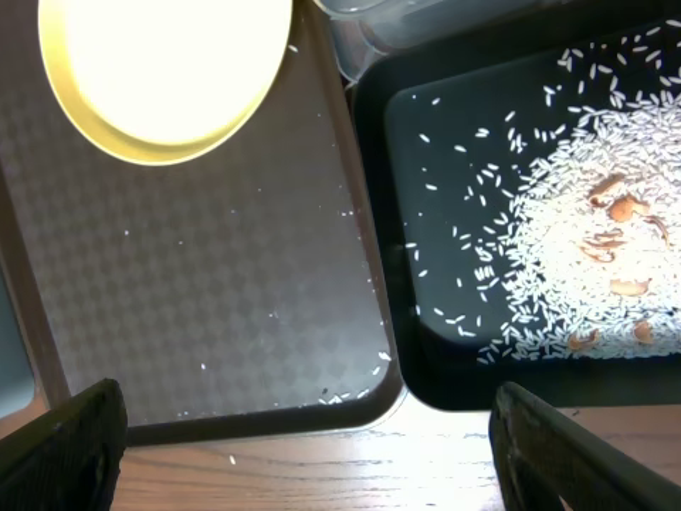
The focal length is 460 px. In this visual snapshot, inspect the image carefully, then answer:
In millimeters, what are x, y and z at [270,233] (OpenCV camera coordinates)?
(-46, -14, 299)

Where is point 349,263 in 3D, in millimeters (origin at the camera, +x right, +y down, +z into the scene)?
(5, 5, 289)

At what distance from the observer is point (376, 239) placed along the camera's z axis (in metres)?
0.269

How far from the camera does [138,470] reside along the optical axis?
36.3 centimetres

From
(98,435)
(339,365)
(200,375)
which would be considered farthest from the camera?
(200,375)

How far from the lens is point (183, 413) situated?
0.339 meters

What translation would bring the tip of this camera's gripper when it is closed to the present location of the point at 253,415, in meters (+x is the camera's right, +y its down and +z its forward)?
(-0.054, 0.079, 0.229)

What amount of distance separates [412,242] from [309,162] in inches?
3.12

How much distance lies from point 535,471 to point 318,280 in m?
0.217

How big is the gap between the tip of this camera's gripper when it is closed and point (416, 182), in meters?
0.200

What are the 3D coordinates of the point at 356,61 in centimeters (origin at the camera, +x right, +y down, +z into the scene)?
(0.9, -11.2, 26.8)

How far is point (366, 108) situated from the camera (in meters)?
0.267

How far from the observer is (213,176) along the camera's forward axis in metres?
0.303

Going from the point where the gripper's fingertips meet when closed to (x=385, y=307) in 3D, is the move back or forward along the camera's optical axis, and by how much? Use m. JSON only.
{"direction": "forward", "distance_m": 0.178}

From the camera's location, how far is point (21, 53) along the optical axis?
0.326 m

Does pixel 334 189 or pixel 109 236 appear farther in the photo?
pixel 109 236

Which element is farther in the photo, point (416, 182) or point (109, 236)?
point (109, 236)

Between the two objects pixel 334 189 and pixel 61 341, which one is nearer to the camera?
pixel 334 189

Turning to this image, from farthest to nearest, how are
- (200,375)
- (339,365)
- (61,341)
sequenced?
1. (61,341)
2. (200,375)
3. (339,365)

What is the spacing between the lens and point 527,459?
89 millimetres

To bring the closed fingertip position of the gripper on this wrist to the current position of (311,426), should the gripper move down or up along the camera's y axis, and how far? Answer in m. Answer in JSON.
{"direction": "down", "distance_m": 0.080}

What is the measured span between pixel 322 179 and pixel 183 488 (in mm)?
267

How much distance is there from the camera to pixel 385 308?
0.274 meters

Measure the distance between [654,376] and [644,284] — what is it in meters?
0.048

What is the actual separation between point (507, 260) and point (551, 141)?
6.7cm

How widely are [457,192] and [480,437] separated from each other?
0.493 feet

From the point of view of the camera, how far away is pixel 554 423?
8.1 centimetres
